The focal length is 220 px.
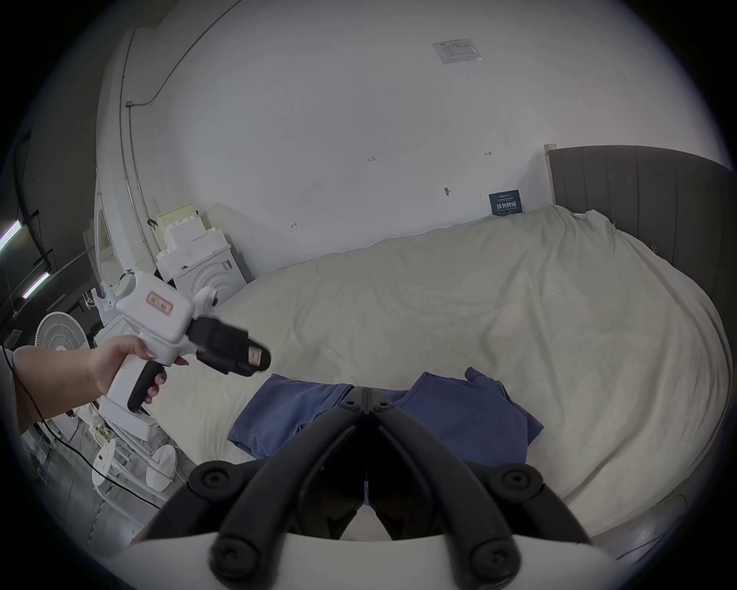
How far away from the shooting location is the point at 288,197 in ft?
4.156

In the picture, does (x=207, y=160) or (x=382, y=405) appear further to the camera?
(x=207, y=160)

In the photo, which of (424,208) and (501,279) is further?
(424,208)

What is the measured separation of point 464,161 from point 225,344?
3.982 feet

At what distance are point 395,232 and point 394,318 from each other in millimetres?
845

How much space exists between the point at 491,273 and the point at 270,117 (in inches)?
59.99

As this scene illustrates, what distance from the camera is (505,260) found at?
0.509 m

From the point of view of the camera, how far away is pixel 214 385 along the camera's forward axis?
46.1 cm

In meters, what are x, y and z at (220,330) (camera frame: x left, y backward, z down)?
(0.187, -0.234, 0.044)

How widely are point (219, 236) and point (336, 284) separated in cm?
130.5

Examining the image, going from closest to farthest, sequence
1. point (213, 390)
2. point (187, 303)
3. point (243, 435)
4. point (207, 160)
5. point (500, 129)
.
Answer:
1. point (187, 303)
2. point (243, 435)
3. point (213, 390)
4. point (500, 129)
5. point (207, 160)

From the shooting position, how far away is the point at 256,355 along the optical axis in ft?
0.874

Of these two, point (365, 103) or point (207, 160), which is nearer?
point (365, 103)

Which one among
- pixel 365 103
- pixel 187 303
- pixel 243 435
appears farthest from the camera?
pixel 365 103

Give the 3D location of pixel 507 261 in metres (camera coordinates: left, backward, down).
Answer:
(-0.370, -0.501, -0.092)

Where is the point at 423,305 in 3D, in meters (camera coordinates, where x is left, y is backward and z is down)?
(-0.124, -0.478, 0.023)

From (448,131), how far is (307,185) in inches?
34.07

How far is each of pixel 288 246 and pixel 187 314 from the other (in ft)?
4.378

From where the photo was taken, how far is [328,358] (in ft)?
1.412

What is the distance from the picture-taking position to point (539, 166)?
78.0 centimetres

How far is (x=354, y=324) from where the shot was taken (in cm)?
50.9

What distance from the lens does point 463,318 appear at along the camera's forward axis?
39.3cm

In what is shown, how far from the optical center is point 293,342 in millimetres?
530
